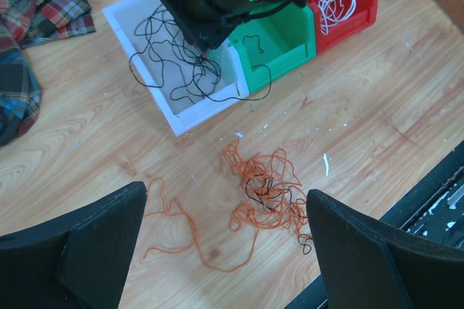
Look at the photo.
Would a 10 cm advance of the TCP along its approach vector fall short of the white plastic bin near [185, 114]? -> Yes.
Would a 50 cm advance of the TCP along its approach vector fall short of the red bin near [361, 20]? -> No.
Would a 20 cm advance of the TCP along its approach vector fall short of the green plastic bin near [273, 43]? -> Yes.
Is the red bin near [361, 20] on the gripper's right or left side? -> Right.
Which way to the white plastic bin near [185, 114] from the tool tip, left or right? -> Left.
